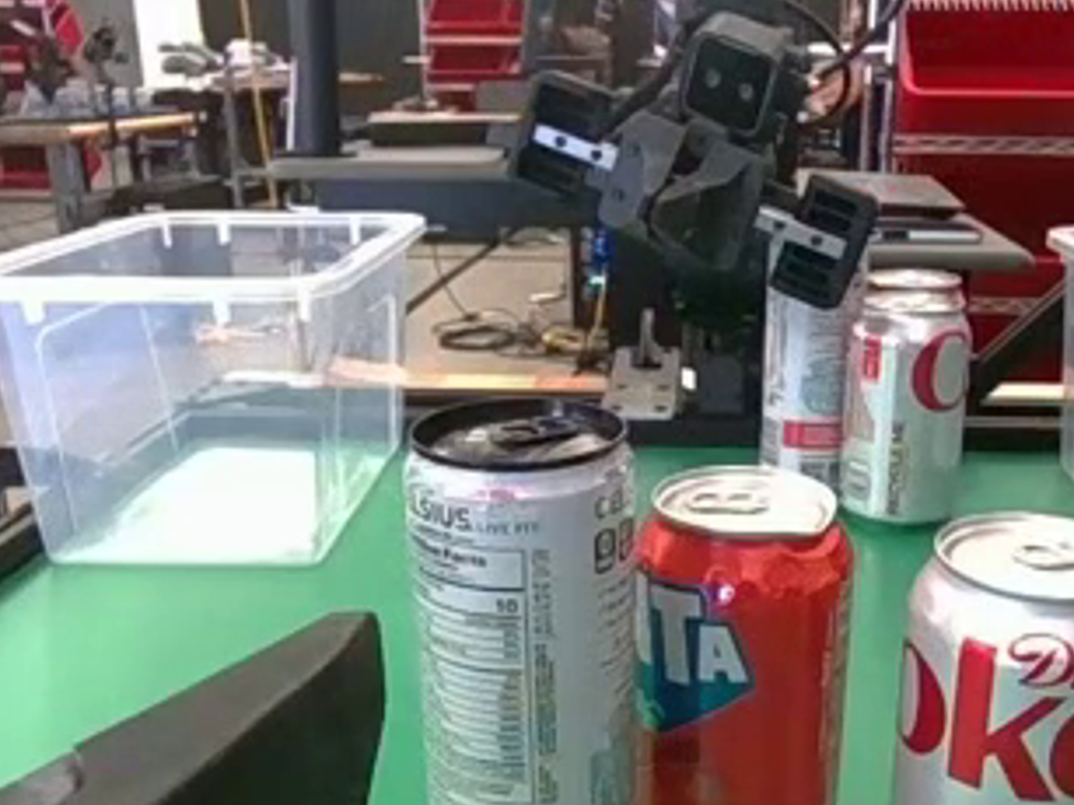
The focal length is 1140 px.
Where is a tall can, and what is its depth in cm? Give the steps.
Location: (519, 687)
Edge pixels: (424, 698), (634, 694)
Apparent size = sqrt((634 - 424)**2 + (698 - 694)**2) = 210 px
True size ~ 5.2 cm
Depth = focal length * true size / apparent size = 1140 * 5.2 / 210 = 28.2 cm
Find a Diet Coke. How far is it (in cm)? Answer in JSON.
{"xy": [1016, 747], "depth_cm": 27.8}
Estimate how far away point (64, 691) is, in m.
0.454
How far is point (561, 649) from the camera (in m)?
0.271
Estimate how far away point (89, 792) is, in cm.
6.9
